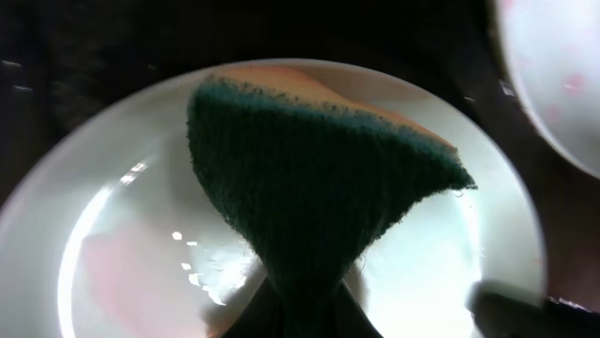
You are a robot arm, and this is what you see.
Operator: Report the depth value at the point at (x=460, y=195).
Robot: ~10.8 cm.
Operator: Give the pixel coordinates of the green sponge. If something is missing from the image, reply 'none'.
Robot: (x=309, y=170)
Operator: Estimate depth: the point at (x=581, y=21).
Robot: ~10.9 cm.
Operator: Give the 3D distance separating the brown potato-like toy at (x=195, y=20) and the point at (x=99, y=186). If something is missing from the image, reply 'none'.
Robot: none
